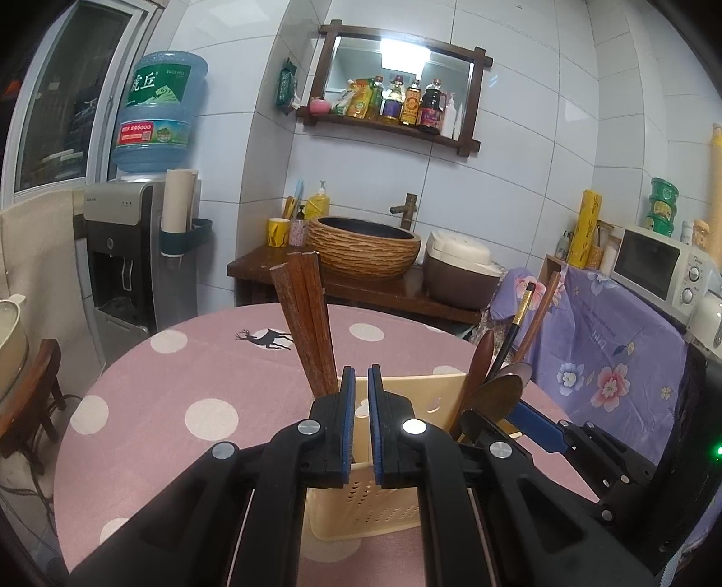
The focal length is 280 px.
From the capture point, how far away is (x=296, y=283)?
5.54 inches

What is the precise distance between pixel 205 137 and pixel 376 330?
805 mm

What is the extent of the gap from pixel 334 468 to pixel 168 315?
903 mm

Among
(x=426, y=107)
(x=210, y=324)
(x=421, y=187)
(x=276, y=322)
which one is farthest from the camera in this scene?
(x=421, y=187)

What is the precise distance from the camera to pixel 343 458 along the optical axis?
2.58 inches

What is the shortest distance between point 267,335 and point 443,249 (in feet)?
1.672

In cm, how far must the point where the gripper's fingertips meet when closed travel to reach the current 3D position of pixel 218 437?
24.2

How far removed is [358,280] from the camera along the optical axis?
826 mm

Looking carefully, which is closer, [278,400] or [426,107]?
[278,400]

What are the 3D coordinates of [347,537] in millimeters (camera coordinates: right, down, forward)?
(-13, 215, 186)

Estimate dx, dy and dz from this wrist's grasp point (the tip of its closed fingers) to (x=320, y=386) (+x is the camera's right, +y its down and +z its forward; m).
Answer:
(-0.024, 0.015, 0.028)

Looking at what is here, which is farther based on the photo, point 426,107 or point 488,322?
point 426,107

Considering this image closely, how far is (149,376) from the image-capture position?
30.3 cm

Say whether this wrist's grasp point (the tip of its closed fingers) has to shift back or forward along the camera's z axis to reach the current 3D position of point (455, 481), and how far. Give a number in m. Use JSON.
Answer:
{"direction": "back", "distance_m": 0.078}

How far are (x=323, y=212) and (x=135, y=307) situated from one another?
801mm

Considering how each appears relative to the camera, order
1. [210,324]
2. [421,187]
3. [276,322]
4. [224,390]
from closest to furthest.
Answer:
1. [224,390]
2. [210,324]
3. [276,322]
4. [421,187]

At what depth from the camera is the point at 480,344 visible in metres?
0.199

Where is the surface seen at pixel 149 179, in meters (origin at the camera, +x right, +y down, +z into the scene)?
(-0.584, -0.340, 0.535)

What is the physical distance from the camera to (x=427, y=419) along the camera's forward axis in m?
0.213

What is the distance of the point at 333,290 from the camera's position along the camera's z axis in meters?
0.778

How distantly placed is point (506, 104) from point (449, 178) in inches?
19.42

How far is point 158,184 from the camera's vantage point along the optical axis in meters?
0.527

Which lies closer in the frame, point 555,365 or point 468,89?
point 555,365

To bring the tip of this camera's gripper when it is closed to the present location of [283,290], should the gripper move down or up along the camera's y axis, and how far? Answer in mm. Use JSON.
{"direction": "up", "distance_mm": 41}

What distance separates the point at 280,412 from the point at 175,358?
19.7 cm

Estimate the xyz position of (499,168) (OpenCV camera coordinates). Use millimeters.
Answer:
(613, -599, 1016)

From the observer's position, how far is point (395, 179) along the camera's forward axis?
3.536 feet
